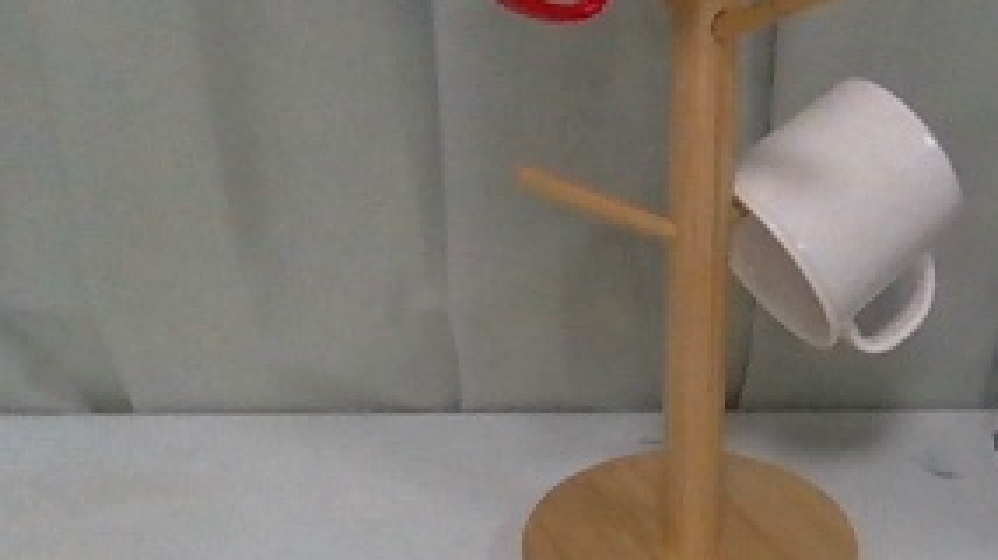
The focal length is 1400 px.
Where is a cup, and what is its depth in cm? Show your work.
Pixel: (849, 197)
Edges: (764, 308), (932, 140)
Span in the image = √((932 − 764)² + (308 − 140)²) = 238 px
Real span ≈ 8.0 cm
Distance = focal length × real span ÷ span in the image = 1400 × 8.0 ÷ 238 = 47.1 cm
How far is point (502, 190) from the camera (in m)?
0.534
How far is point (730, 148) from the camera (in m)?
0.437
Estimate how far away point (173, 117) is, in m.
0.511
